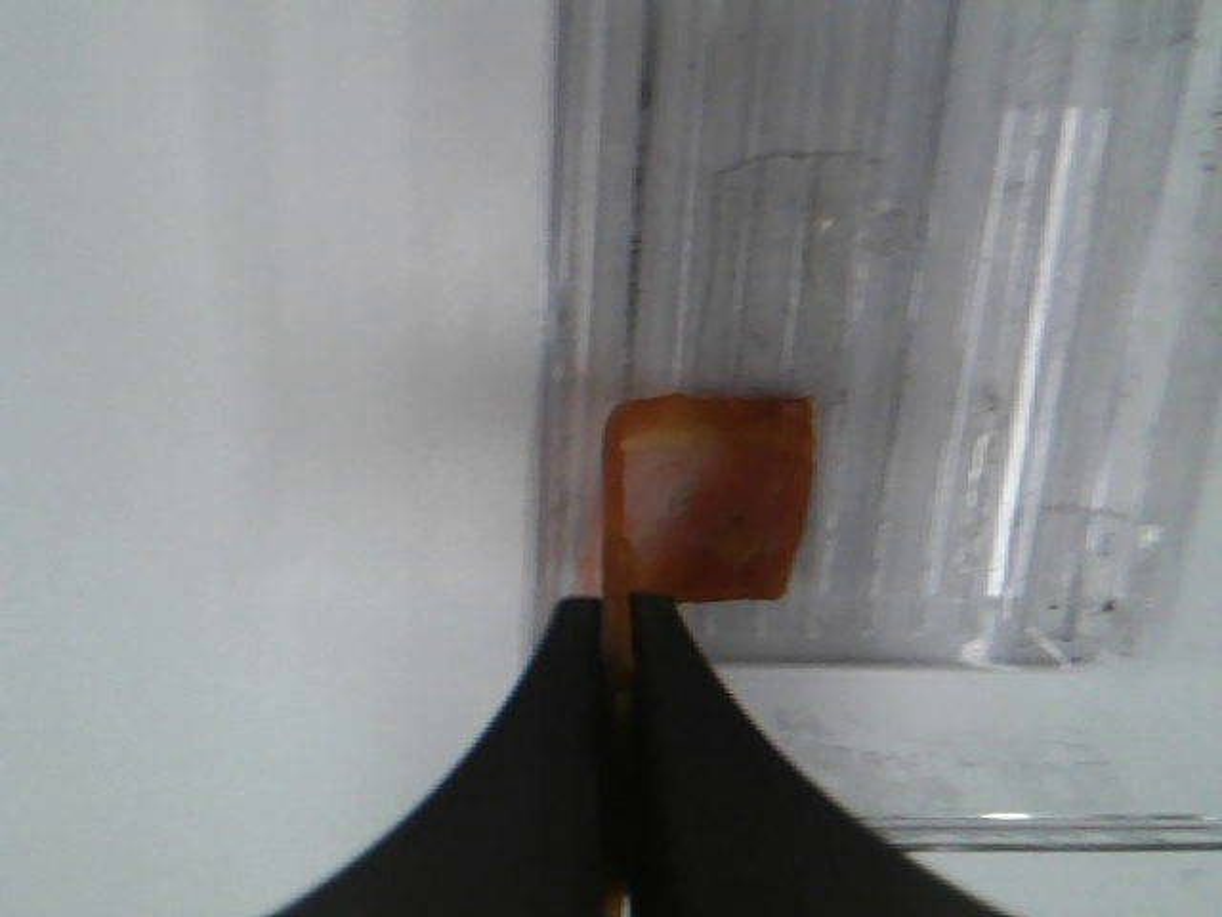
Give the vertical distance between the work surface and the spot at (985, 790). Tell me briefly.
Measured up from the work surface, the spot at (985, 790) is at 0 mm.
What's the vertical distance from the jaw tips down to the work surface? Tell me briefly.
The fingertips are 76 mm off the work surface.
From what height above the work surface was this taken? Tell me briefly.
The camera is 186 mm above the work surface.
